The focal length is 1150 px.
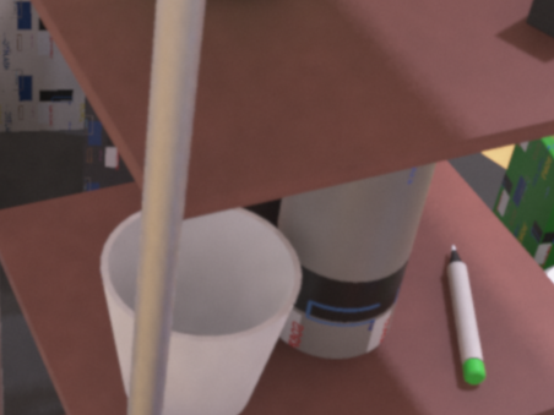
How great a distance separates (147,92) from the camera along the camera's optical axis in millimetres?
404

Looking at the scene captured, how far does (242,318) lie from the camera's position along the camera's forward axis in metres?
0.569

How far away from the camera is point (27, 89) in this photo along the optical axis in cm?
99.1

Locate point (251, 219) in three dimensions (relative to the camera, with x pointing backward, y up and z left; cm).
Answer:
(-54.4, -0.6, 1.2)

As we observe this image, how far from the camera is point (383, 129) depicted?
406 millimetres

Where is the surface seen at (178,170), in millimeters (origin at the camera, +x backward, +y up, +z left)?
(-344, 11, 29)

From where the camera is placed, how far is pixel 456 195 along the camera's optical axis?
70.2 cm

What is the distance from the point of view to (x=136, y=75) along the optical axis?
411 millimetres

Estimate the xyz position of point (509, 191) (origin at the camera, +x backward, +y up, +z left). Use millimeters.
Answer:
(-867, 12, -175)

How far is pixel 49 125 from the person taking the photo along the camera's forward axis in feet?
3.352

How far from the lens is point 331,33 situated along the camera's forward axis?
0.449 m

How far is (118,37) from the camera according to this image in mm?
428
